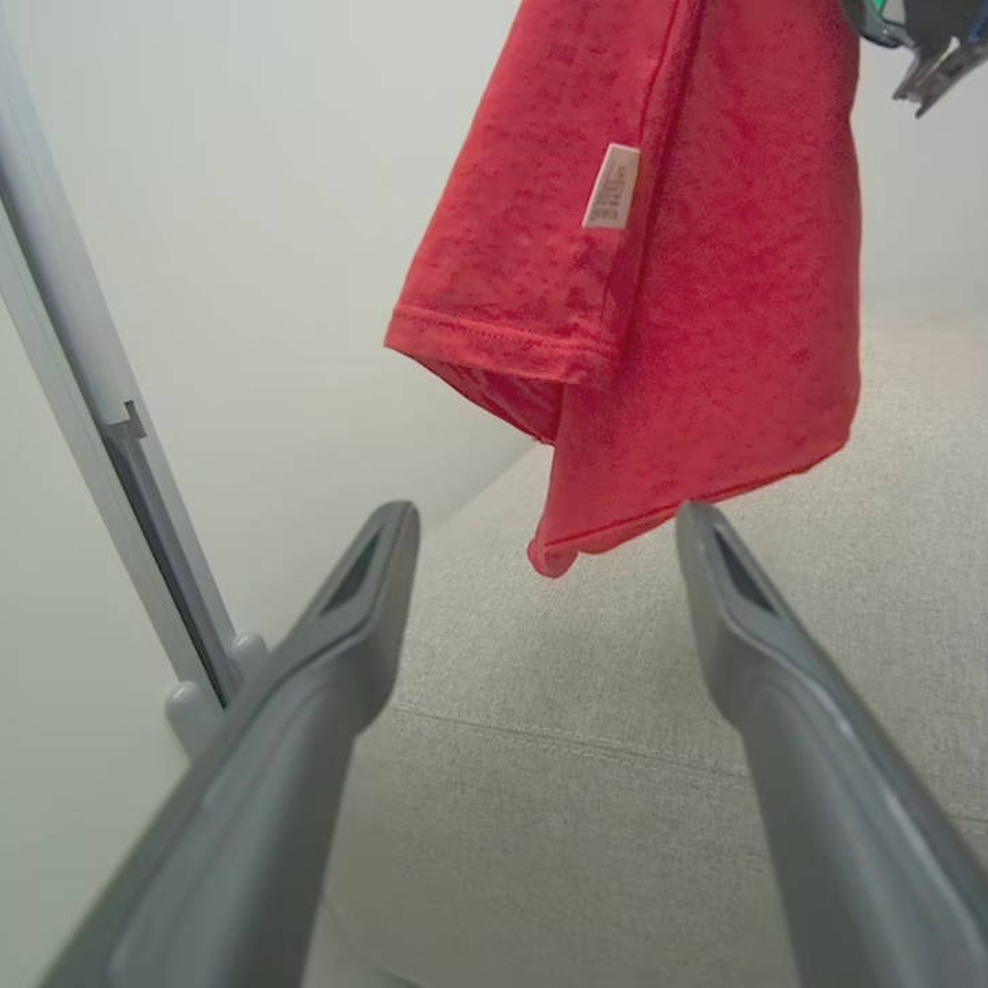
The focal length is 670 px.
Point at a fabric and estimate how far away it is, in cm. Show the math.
Location: (651, 338)
Opposite edges: (404, 288), (858, 288)
Size in the image = 858 − 404 = 454 px
Actual size ≈ 16.4 cm
Distance = focal length × actual size ÷ size in the image = 670 × 16.4 ÷ 454 = 24.2 cm
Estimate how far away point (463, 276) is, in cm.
24.5
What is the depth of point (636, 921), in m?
0.335
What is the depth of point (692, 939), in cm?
32.2
